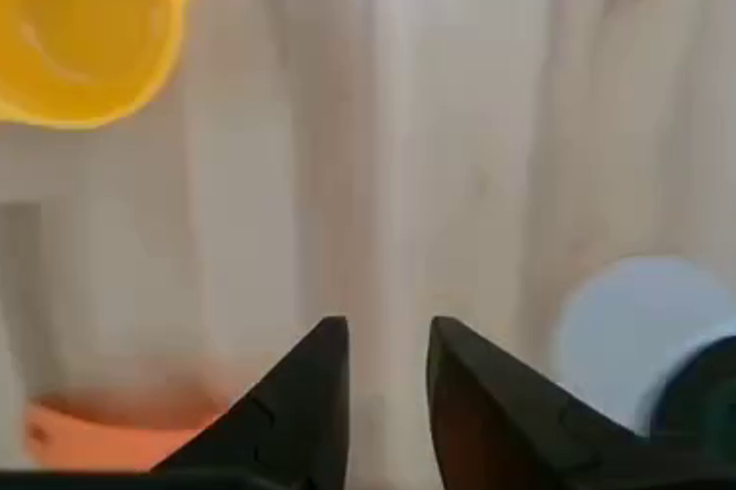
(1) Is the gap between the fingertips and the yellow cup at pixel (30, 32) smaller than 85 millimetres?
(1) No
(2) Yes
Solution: (1) No
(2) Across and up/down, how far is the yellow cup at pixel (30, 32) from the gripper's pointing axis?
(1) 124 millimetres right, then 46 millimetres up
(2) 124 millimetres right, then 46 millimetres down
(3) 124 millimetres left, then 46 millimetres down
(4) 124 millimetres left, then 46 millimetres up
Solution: (4) 124 millimetres left, then 46 millimetres up
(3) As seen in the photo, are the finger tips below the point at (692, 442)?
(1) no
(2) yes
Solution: (1) no
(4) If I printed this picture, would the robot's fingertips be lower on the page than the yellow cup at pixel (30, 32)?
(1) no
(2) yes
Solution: (2) yes
